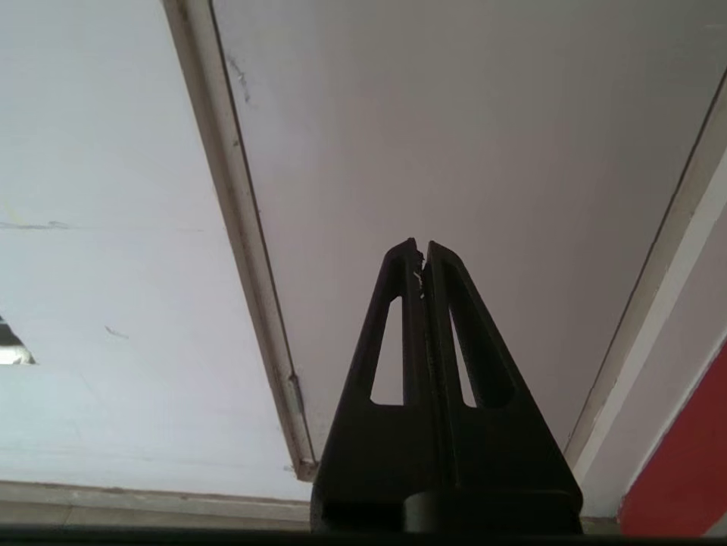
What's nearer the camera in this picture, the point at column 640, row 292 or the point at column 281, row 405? The point at column 640, row 292.
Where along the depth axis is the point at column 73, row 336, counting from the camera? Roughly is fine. Approximately 79 centimeters.
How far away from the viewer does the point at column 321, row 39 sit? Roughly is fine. Approximately 49 centimeters.
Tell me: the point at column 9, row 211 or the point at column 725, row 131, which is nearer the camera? The point at column 725, row 131.
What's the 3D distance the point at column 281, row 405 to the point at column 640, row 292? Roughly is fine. Approximately 61 centimeters.
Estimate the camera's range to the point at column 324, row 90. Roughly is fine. Approximately 53 centimeters.
